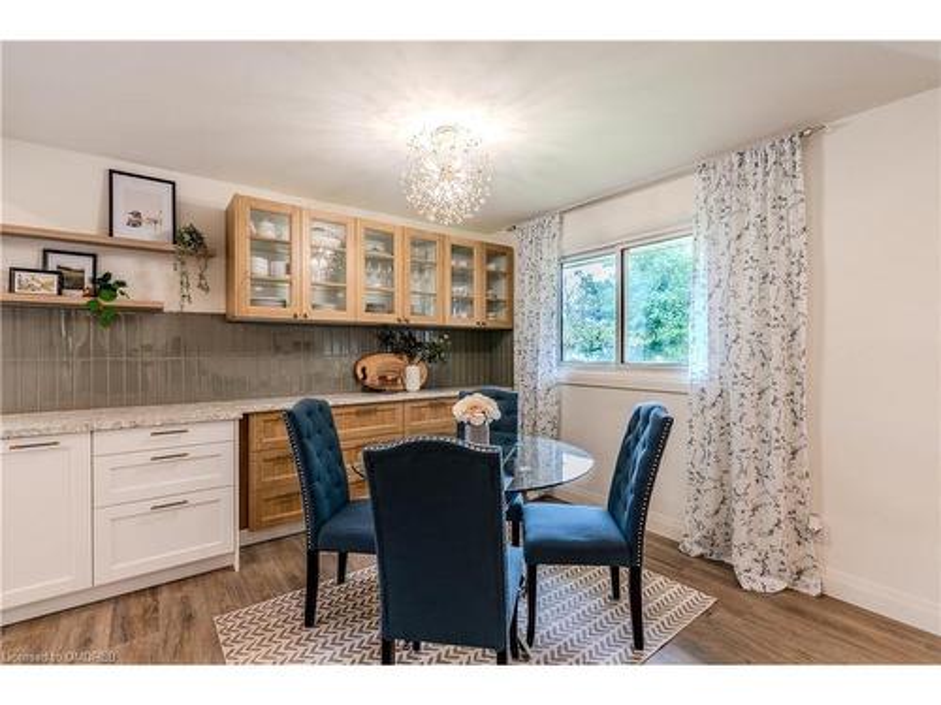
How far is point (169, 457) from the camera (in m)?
2.396
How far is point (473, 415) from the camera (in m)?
2.131
